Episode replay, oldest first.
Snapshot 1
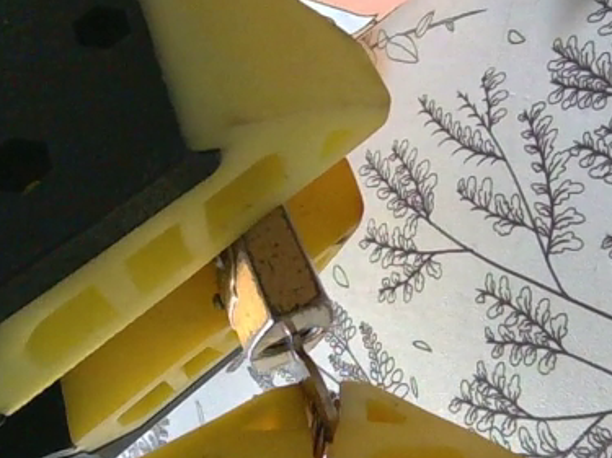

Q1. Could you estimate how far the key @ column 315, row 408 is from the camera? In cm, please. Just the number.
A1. 8.5

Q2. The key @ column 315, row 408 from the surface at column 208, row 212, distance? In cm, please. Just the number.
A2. 3.1

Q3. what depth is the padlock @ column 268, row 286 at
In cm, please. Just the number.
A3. 8.5

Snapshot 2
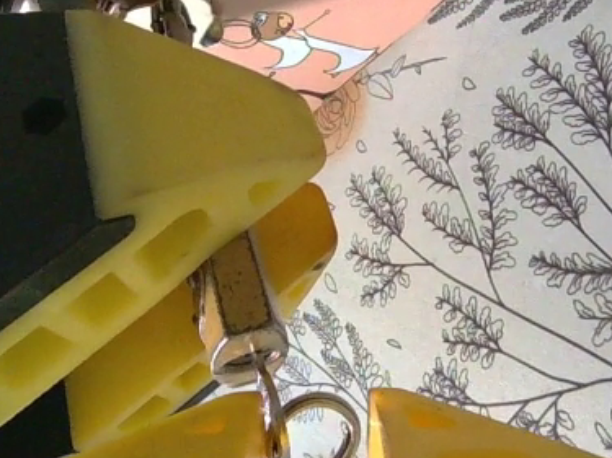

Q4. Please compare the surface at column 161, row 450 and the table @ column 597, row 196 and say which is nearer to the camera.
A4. surface at column 161, row 450

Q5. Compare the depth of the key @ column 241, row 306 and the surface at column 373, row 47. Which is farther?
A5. surface at column 373, row 47

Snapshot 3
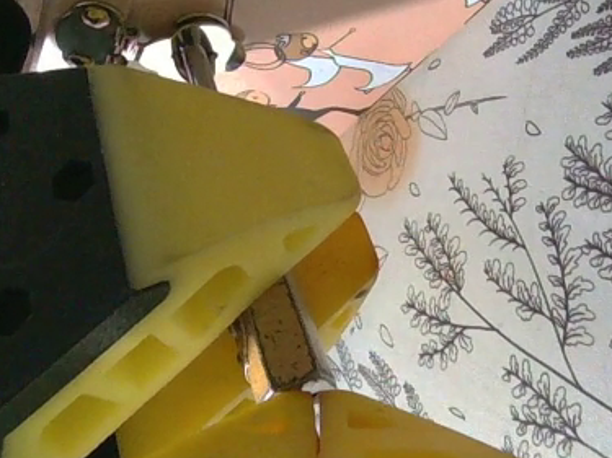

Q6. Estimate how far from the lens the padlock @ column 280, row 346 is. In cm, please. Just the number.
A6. 9.2

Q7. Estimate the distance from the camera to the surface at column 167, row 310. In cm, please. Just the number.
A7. 7.9

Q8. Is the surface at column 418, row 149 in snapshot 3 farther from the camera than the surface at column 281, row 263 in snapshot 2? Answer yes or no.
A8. yes

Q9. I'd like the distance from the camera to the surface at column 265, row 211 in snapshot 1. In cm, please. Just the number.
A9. 8.3

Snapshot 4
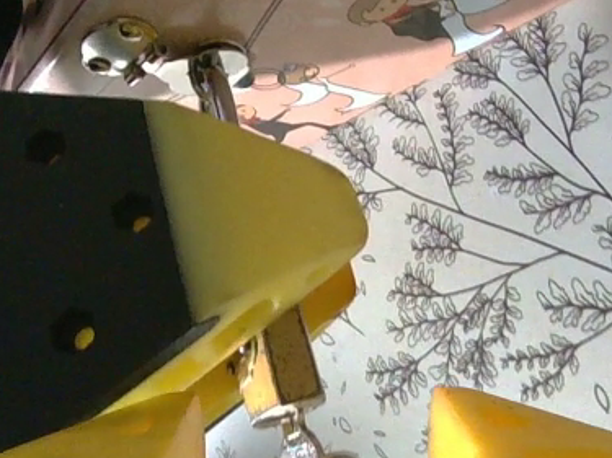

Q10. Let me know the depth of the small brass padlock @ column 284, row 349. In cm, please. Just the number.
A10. 10.5

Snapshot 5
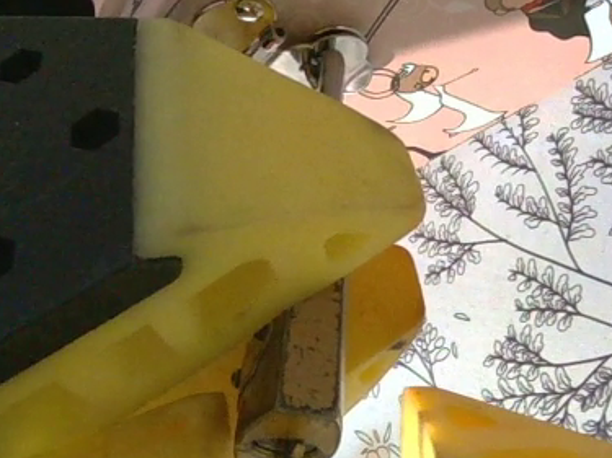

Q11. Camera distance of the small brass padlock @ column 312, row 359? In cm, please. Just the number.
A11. 7.7

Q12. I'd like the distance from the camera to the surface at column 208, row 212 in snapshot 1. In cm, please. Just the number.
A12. 7.1

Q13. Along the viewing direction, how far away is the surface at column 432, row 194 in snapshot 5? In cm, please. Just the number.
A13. 17.2

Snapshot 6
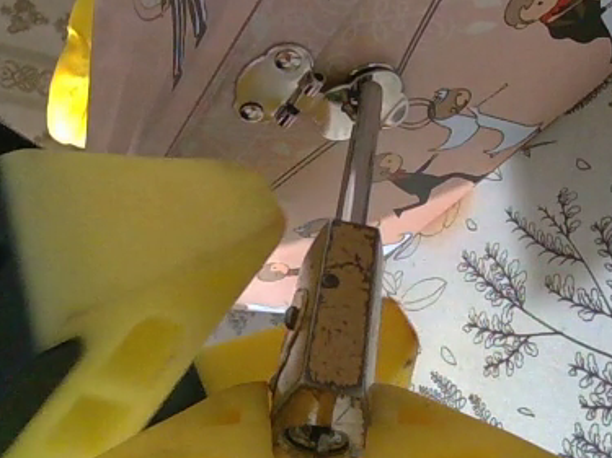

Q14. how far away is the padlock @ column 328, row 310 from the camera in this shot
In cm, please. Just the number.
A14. 8.7

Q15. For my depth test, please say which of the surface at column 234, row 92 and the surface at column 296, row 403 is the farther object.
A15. surface at column 234, row 92

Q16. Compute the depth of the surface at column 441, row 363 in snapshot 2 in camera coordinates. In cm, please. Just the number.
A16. 13.5

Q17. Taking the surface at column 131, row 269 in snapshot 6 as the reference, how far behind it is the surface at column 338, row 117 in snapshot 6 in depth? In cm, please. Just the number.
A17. 4.8

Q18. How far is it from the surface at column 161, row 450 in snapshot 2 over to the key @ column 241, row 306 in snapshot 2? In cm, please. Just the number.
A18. 2.4

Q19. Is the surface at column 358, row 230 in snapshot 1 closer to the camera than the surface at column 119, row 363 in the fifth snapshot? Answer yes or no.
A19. no

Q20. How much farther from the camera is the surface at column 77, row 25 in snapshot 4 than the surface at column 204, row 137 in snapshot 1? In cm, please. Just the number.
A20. 5.8

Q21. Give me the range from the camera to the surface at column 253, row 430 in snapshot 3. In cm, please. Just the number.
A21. 7.9

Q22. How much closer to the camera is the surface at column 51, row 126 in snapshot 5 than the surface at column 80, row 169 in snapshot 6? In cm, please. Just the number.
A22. 2.1

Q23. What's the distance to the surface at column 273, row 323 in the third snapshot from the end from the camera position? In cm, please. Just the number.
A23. 10.6

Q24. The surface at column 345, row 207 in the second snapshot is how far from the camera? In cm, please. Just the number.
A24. 16.9

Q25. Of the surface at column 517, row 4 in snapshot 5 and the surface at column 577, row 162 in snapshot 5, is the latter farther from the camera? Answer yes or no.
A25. yes

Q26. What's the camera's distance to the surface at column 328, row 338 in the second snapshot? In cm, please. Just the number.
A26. 17.0

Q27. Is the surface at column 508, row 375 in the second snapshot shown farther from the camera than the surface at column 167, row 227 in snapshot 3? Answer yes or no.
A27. yes

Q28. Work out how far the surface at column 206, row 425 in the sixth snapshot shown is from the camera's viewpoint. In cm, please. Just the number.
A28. 8.1

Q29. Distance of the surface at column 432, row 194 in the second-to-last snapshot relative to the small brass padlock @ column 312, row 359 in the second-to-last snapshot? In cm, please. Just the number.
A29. 10.4

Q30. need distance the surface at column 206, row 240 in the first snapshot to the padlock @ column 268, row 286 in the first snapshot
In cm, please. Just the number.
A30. 1.3

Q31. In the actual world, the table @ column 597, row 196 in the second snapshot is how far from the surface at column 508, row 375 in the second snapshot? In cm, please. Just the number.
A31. 3.7

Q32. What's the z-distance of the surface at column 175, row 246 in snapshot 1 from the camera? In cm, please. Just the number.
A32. 7.2

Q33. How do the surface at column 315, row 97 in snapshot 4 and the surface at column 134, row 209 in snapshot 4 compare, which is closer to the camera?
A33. surface at column 134, row 209 in snapshot 4

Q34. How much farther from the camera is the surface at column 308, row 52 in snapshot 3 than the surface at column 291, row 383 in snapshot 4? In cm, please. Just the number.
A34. 3.6

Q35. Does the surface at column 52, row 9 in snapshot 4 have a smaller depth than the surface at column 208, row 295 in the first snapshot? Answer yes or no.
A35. no

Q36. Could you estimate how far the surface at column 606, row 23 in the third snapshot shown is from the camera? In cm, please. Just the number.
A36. 10.6

